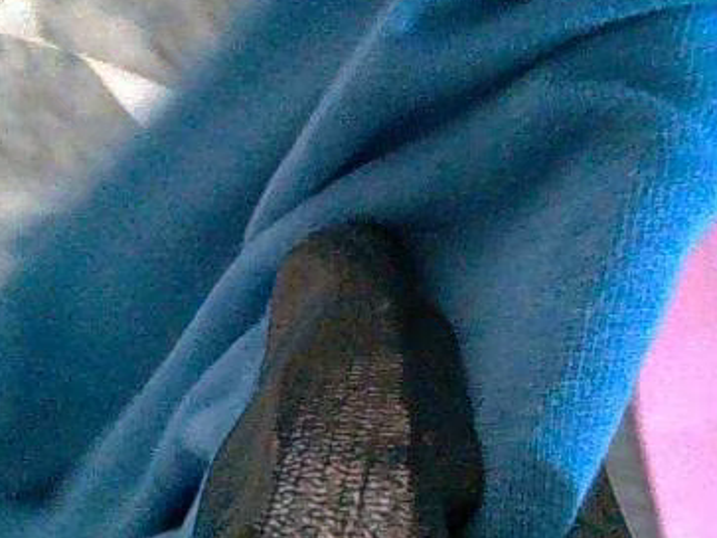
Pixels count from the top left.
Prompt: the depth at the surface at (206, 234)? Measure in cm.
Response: Its depth is about 11.8 centimetres.

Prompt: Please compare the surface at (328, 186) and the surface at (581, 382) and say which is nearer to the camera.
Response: The surface at (581, 382) is in front.

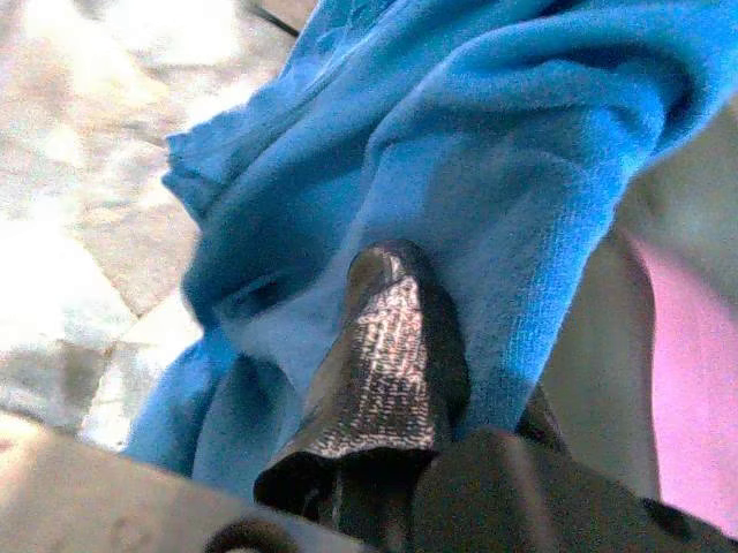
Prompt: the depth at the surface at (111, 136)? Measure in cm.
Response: Its depth is about 108.0 centimetres.

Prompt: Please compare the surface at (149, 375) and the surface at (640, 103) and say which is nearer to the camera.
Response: The surface at (640, 103) is in front.

